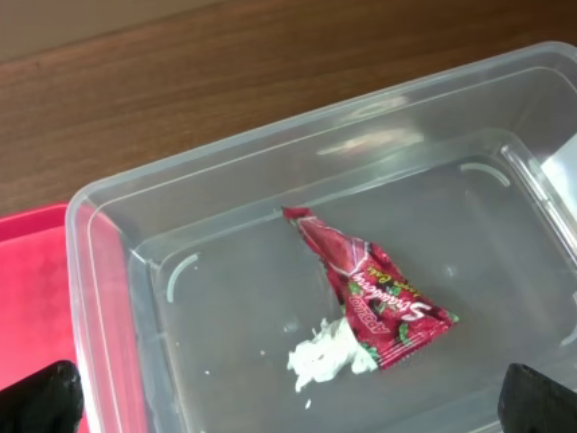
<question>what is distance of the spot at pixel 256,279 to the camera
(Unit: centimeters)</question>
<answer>31.5</answer>
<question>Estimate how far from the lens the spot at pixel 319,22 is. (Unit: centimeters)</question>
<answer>42.6</answer>
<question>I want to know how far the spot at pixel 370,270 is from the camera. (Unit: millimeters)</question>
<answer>277</answer>
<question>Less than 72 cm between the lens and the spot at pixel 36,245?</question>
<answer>yep</answer>
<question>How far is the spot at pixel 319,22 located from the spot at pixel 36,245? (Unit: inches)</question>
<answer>12.6</answer>
